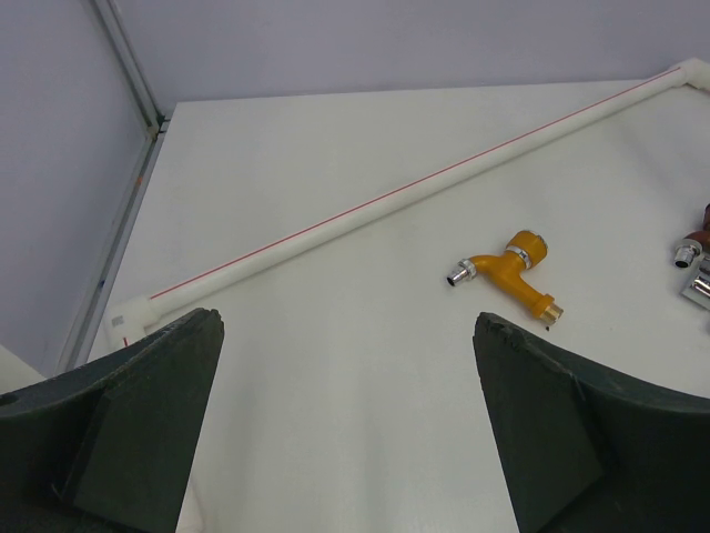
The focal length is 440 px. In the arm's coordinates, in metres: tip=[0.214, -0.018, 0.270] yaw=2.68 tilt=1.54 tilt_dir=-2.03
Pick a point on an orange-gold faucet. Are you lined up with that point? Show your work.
Orange-gold faucet: at (526, 250)
Going straight down, the gripper lands at: (360, 487)
Error right in the picture ~ 0.176 m
Error up in the picture ~ 0.216 m
Picture right, in the arm's axes = (cos(yaw), sin(yaw)) = (cos(2.68), sin(2.68)) = (-0.895, 0.445)
Picture up, in the arm's axes = (-sin(yaw), cos(yaw)) = (-0.445, -0.895)
Move = error right * picture right + error up * picture up = 0.176 * (-0.895, 0.445) + 0.216 * (-0.445, -0.895) = (-0.254, -0.115) m
Target = tip + move = (0.214, -0.018) + (-0.254, -0.115) = (-0.040, -0.133) m
Length of the move = sqrt((-0.254)**2 + (-0.115)**2) = 0.279 m
Lined up (within 0.02 m)? 0.279 >= 0.02, so no
